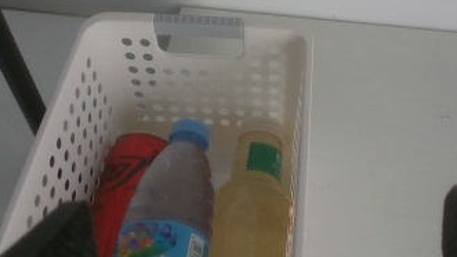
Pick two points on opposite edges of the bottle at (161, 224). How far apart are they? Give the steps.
True size: about 5.5 cm
Edge pixels: (125, 217), (210, 234)
Apparent size = sqrt((210 - 125)^2 + (234 - 217)^2) = 87 px
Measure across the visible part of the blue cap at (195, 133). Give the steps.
True size: about 2.8 cm
Edge pixels: (173, 128), (209, 137)
Apparent size = sqrt((209 - 173)^2 + (137 - 128)^2) = 37 px
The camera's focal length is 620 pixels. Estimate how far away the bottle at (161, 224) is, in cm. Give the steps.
Depth = focal length * true size / apparent size = 620 * 5.5 / 87 = 39.2 cm
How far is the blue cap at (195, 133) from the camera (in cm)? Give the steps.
Depth = focal length * true size / apparent size = 620 * 2.8 / 37 = 46.9 cm
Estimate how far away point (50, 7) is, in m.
0.74
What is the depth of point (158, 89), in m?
0.53
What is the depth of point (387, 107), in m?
0.59
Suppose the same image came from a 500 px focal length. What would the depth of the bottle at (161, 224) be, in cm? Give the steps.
Depth = focal length * true size / apparent size = 500 * 5.5 / 87 = 31.6 cm
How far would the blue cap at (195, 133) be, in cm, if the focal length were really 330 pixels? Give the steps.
Depth = focal length * true size / apparent size = 330 * 2.8 / 37 = 25.0 cm
